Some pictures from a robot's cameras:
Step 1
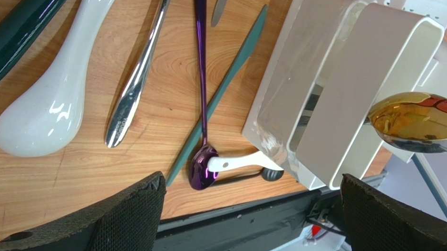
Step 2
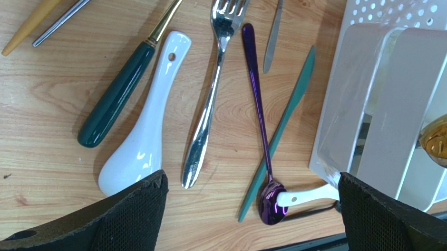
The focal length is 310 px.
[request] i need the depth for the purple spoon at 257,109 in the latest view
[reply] Approx. 28cm.
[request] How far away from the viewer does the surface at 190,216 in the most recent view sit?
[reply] Approx. 29cm.
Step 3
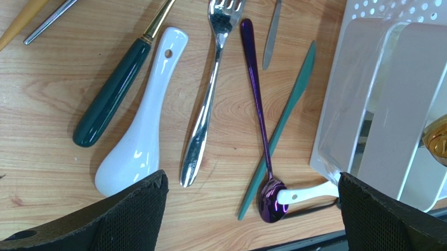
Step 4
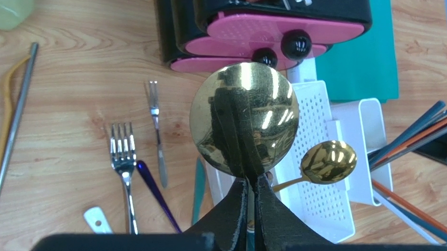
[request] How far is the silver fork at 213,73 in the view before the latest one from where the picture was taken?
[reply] Approx. 25cm.
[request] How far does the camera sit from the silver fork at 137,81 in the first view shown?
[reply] Approx. 23cm.
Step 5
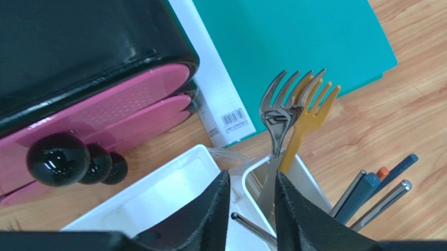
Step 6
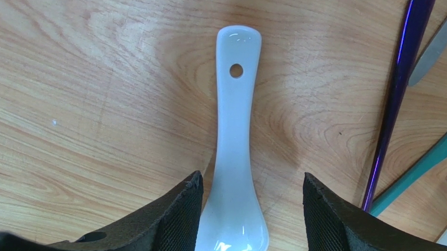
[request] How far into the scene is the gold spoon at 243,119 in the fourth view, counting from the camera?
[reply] Approx. 13cm.
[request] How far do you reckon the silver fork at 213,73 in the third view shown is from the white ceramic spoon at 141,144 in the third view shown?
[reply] Approx. 8cm.
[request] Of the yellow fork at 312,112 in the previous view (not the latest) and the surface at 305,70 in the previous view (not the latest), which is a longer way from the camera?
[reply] The surface at 305,70 in the previous view (not the latest).
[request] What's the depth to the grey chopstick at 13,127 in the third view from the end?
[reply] Approx. 33cm.
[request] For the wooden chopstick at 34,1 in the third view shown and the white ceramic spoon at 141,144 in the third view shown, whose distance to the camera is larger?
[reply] The white ceramic spoon.
